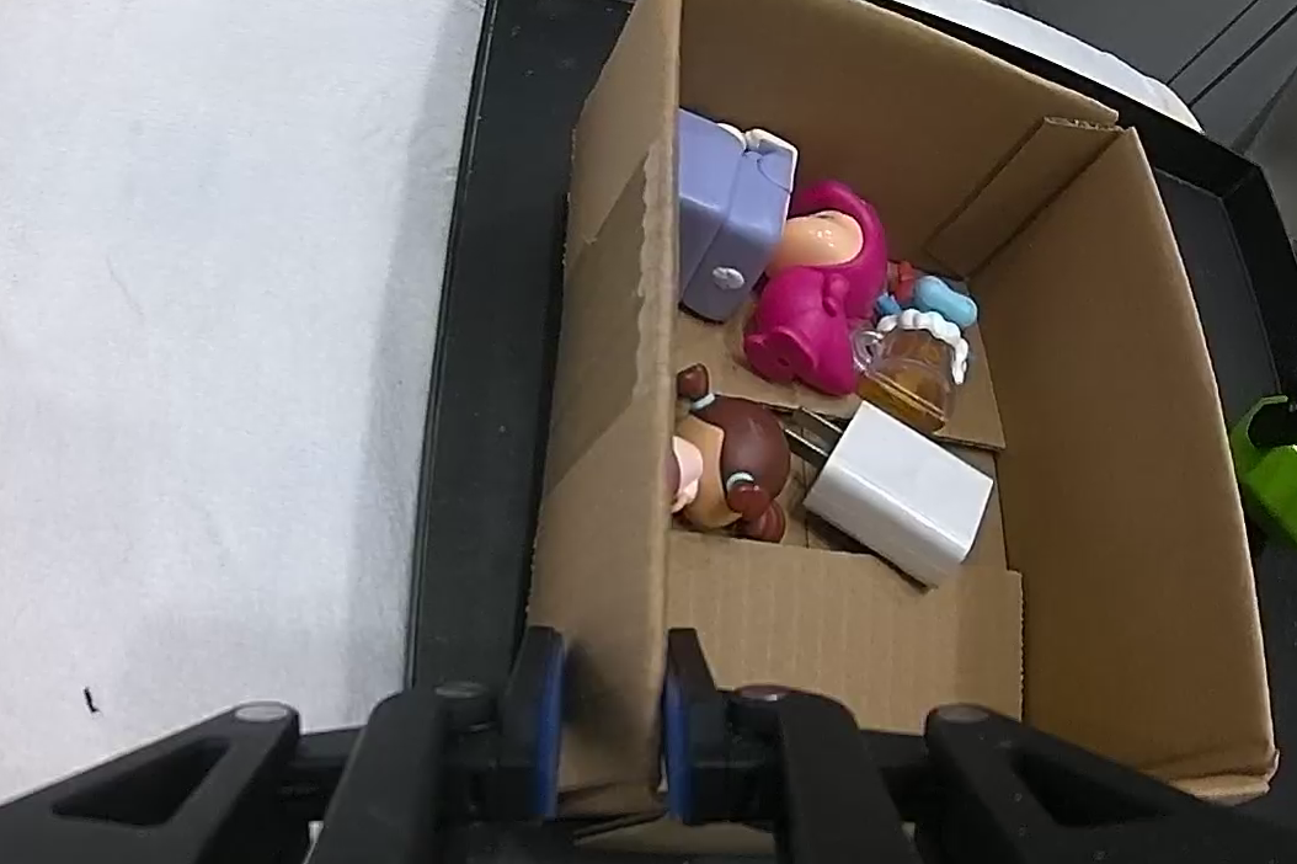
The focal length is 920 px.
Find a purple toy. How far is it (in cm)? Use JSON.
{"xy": [730, 203], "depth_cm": 24.2}
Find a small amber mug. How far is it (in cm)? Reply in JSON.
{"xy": [913, 371], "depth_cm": 27.2}
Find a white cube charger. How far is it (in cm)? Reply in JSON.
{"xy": [900, 494], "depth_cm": 24.3}
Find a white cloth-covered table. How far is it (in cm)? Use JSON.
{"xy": [7, 227], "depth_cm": 22.3}
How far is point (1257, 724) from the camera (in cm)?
16.3
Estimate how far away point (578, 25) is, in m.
0.328
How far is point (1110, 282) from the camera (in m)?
0.249
